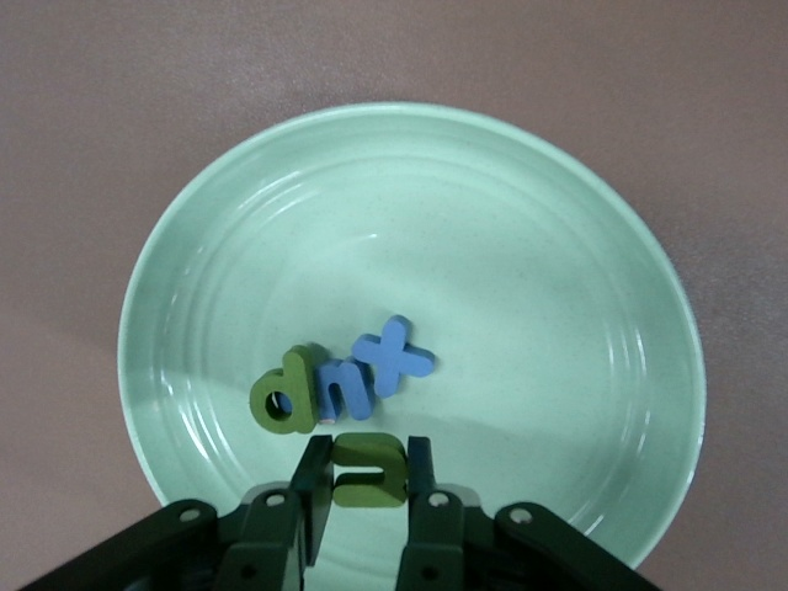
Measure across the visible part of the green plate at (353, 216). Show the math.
Real span ≈ 18.5 cm
Edges: (130, 284), (701, 356)
Apparent span = √((701 - 130)² + (356 - 284)²) = 576 px
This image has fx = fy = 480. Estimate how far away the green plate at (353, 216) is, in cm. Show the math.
Distance = focal length × real span / apparent span = 480 × 18.5 / 576 = 15.4 cm
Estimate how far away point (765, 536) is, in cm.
18.3
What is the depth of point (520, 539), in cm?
10.2
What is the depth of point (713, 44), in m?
0.147
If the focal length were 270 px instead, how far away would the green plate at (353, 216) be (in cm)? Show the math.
Distance = focal length × real span / apparent span = 270 × 18.5 / 576 = 8.7 cm
